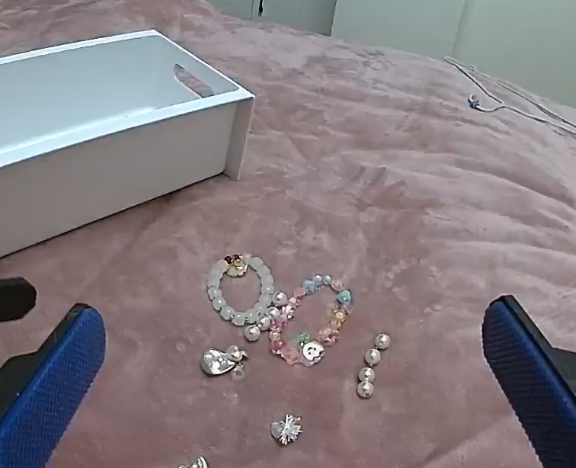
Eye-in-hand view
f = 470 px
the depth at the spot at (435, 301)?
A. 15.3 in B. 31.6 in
A. 15.3 in
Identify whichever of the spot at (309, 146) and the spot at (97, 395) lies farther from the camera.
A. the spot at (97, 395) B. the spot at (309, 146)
B. the spot at (309, 146)
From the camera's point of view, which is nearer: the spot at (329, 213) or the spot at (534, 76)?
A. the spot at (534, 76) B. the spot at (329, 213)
B. the spot at (329, 213)
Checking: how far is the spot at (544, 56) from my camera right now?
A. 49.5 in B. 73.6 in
A. 49.5 in
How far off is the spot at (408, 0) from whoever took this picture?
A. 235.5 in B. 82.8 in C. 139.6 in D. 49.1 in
D. 49.1 in
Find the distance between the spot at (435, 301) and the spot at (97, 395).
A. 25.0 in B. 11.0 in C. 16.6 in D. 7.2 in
B. 11.0 in
